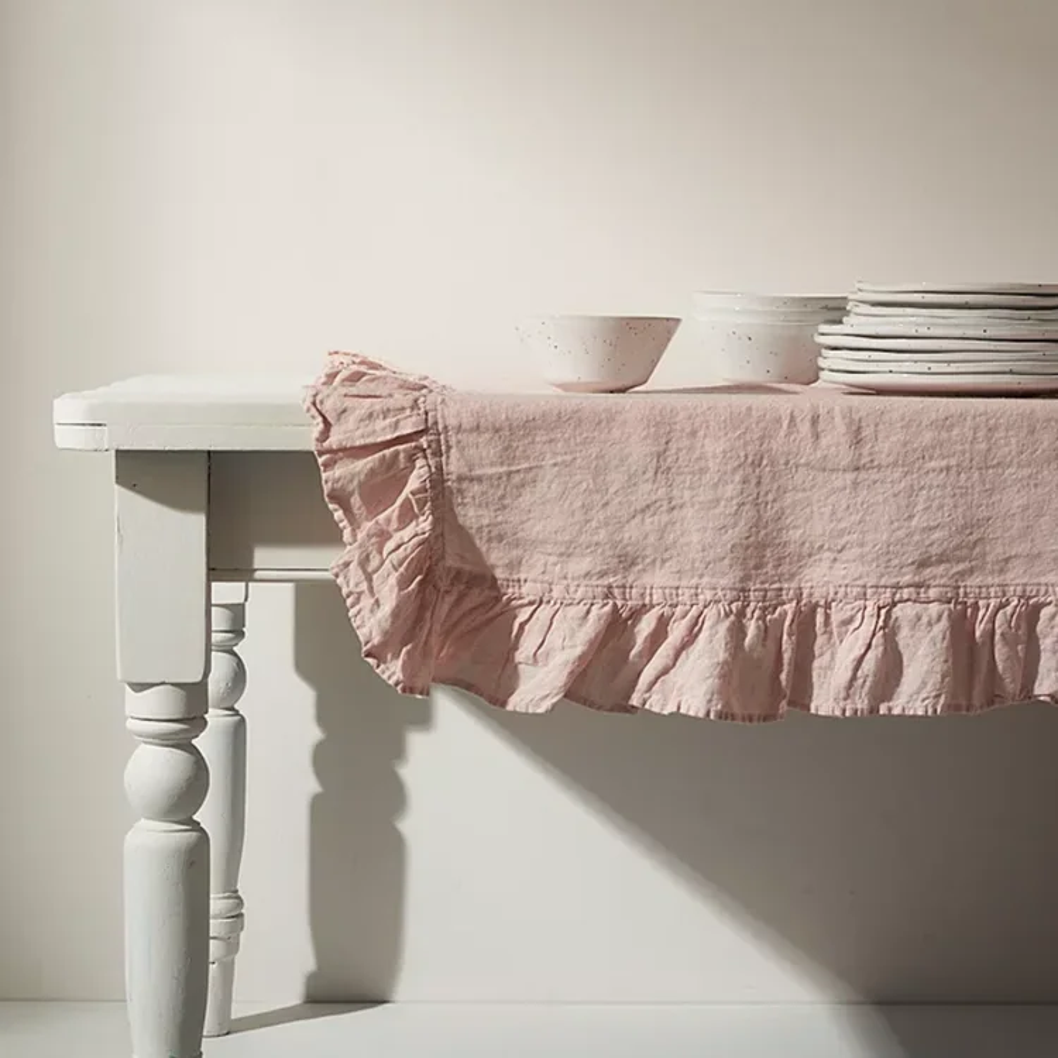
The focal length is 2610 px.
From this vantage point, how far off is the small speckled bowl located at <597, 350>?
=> ~2.53 meters
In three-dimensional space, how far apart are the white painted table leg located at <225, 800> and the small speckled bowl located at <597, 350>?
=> ~0.73 meters
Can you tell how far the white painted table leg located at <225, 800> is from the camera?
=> ~2.91 meters
